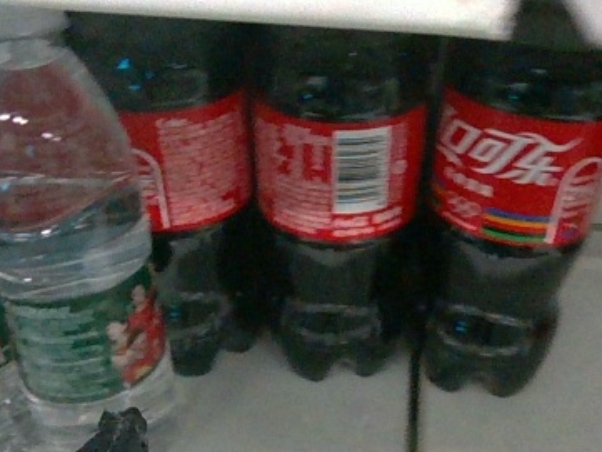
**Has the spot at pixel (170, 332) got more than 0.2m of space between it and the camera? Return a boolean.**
true

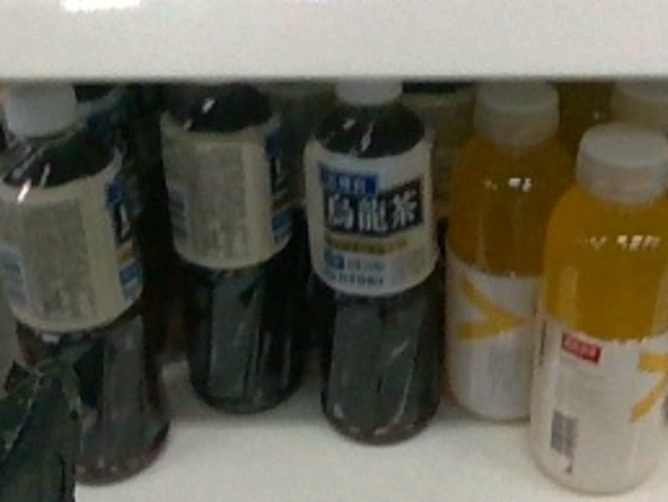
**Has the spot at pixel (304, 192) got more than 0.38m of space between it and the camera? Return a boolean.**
true

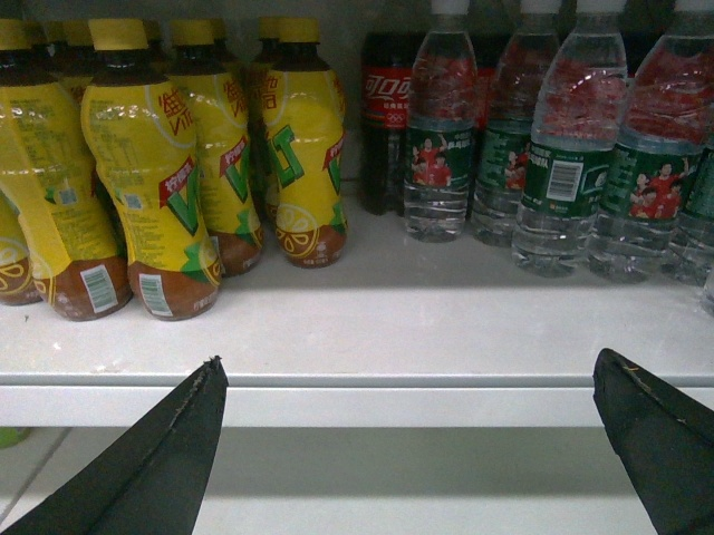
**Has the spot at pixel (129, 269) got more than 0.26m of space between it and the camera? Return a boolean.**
true

